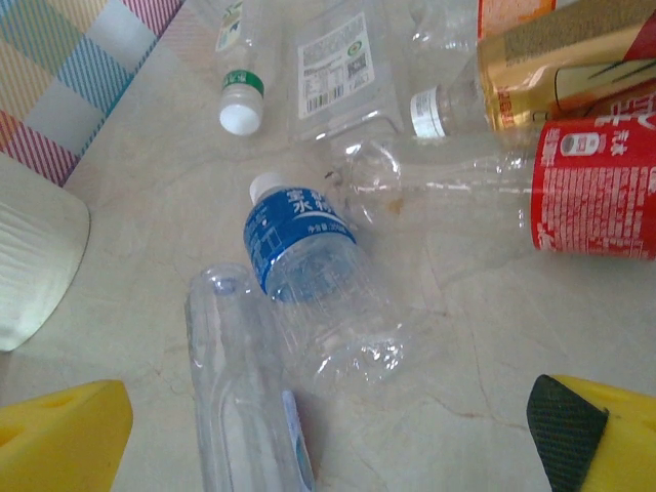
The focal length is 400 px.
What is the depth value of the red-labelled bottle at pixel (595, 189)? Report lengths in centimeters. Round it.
16 centimeters
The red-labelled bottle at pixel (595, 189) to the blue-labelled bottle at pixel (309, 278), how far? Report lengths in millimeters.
148 millimeters
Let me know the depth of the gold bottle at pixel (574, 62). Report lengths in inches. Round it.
7 inches
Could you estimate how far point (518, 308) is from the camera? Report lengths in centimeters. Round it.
21 centimeters
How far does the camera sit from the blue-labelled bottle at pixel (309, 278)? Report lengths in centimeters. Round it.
24 centimeters
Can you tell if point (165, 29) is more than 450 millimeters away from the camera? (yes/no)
Yes
